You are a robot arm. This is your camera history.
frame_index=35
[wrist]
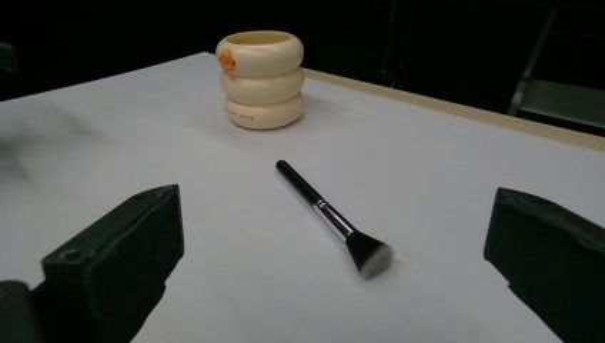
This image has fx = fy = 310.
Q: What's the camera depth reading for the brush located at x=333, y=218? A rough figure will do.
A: 238 mm.
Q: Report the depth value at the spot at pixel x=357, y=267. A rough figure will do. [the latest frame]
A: 205 mm.
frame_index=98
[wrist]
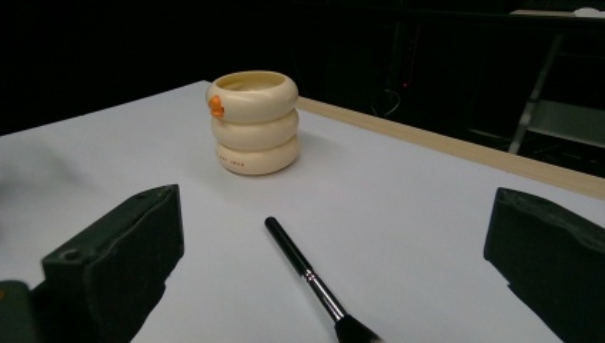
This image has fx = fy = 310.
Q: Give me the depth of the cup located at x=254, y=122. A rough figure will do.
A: 323 mm.
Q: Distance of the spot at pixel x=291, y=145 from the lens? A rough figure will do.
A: 367 mm.
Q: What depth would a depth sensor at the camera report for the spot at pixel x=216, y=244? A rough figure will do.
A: 272 mm.
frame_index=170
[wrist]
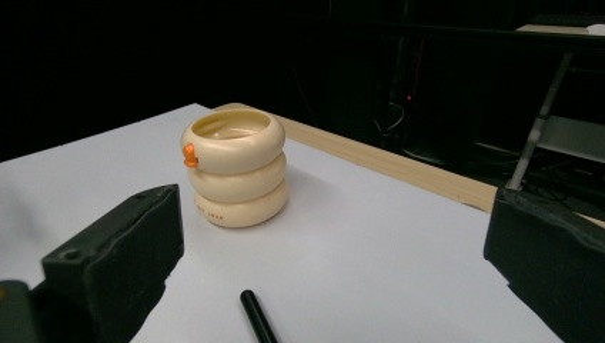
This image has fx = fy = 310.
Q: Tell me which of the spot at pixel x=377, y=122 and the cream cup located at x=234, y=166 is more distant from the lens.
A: The spot at pixel x=377, y=122.
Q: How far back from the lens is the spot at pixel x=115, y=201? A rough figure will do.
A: 368 mm.
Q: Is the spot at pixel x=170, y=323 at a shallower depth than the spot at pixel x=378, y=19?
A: Yes.
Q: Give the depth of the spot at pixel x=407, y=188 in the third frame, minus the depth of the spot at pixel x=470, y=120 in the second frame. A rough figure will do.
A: -1043 mm.
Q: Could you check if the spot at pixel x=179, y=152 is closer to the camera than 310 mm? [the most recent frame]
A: No.
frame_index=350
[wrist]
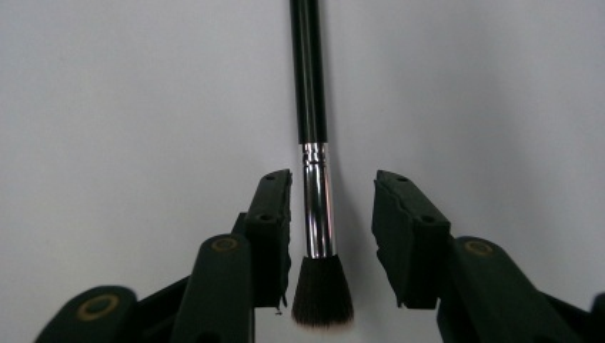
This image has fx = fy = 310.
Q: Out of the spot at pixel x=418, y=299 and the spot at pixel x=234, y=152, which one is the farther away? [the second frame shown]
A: The spot at pixel x=234, y=152.
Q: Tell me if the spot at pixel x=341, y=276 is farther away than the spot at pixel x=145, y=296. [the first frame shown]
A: Yes.
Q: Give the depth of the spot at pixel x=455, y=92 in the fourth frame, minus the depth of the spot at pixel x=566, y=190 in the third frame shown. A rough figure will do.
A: -1396 mm.
